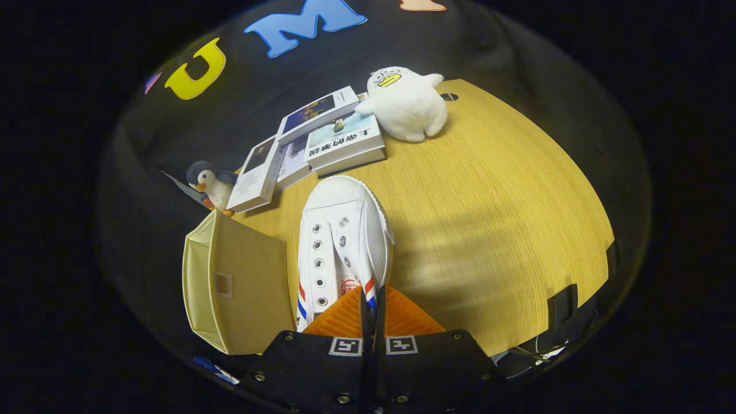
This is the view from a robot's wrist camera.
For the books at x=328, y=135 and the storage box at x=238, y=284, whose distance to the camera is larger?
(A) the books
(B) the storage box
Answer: (A) the books
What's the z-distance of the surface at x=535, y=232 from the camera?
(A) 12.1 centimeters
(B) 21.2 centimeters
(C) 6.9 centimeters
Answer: (B) 21.2 centimeters
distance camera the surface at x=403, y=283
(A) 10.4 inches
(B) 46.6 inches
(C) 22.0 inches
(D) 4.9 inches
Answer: (A) 10.4 inches
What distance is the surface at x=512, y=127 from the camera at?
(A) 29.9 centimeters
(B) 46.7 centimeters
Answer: (A) 29.9 centimeters
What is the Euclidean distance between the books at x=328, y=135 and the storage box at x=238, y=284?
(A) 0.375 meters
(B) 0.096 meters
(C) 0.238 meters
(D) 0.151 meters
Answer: (A) 0.375 meters
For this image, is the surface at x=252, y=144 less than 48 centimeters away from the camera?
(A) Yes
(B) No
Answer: (B) No
